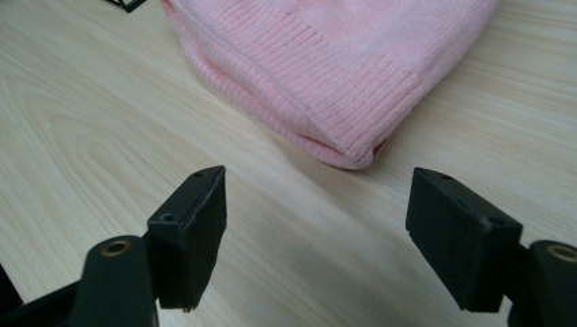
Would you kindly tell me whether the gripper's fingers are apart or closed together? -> The gripper's fingers are apart, with a wide gap between them.
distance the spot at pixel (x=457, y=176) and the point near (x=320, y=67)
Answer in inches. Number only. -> 3.1
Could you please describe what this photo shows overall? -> The photo looks down at a pale wood-grain surface with a pink, ribbed knit item lying near the top. Two black gripper fingers reach in from the lower left and lower right, and a small part of a dark object shows at the top left edge.
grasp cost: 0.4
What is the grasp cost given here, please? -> The grasp cost is 0.4.
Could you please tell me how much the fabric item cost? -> I'm sorry, but its price can't be told from the photo.
